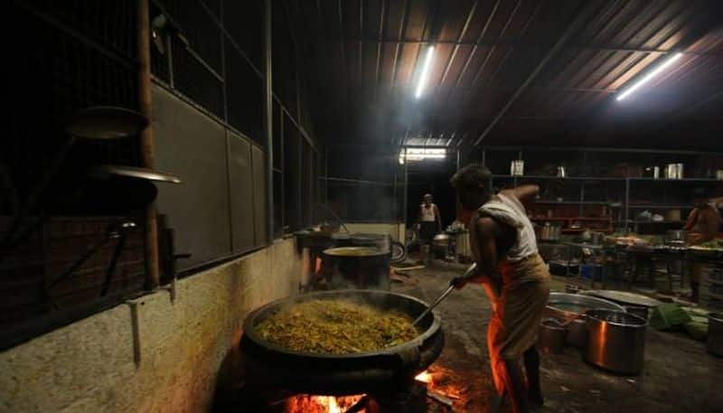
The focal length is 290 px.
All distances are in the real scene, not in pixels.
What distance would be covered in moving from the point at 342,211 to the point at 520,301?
820cm

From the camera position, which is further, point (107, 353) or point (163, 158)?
point (163, 158)

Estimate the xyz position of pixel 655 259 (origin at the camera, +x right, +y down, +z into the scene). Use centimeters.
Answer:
(709, 129, 695)

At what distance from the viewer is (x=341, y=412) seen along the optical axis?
211 cm

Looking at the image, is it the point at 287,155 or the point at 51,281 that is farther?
the point at 287,155

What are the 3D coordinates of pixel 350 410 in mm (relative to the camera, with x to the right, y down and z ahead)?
(-74, 1330, 1877)

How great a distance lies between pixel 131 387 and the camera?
123 centimetres

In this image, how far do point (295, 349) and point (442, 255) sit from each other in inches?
329

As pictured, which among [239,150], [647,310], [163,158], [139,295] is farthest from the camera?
[647,310]

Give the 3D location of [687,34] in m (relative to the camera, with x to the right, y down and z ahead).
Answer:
(5.79, -3.05, 5.12)

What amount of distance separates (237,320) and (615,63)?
833 cm

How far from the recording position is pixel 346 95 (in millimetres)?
7465

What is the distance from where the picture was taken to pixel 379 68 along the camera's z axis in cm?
617

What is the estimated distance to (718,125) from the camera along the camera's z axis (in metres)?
8.59

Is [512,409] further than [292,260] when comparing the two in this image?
No

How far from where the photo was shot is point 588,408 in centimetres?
259

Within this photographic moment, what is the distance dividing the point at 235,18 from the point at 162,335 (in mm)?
2879

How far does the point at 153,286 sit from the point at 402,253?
6.59 meters

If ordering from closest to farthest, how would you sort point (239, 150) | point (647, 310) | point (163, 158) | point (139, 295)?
point (139, 295)
point (163, 158)
point (239, 150)
point (647, 310)

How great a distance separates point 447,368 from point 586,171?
404 inches

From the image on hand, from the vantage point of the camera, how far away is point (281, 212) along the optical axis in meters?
4.37

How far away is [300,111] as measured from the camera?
5.99 meters

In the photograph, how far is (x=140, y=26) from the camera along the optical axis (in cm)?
138
